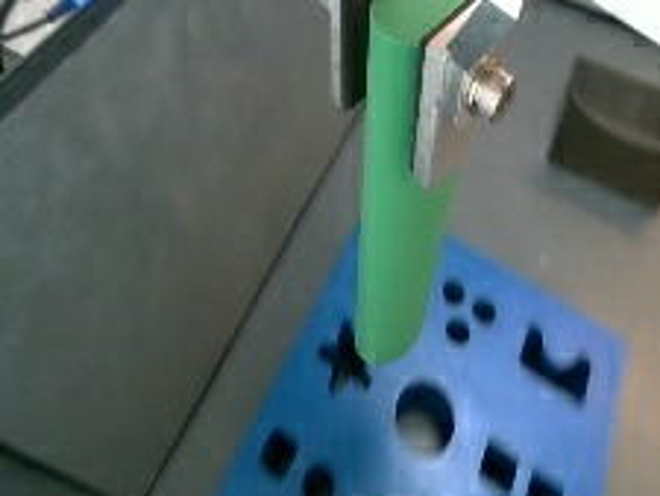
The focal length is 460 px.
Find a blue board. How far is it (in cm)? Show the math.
Pixel: (558, 468)
Edges: (267, 394), (609, 451)
Size in the image = sqrt((609 - 267)**2 + (451 - 394)**2) = 347 px
True size ~ 24.5 cm
Distance from the camera = focal length * true size / size in the image = 460 * 24.5 / 347 = 32.5 cm
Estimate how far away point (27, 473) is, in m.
0.293
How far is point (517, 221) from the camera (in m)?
0.471
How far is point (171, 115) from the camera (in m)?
0.383
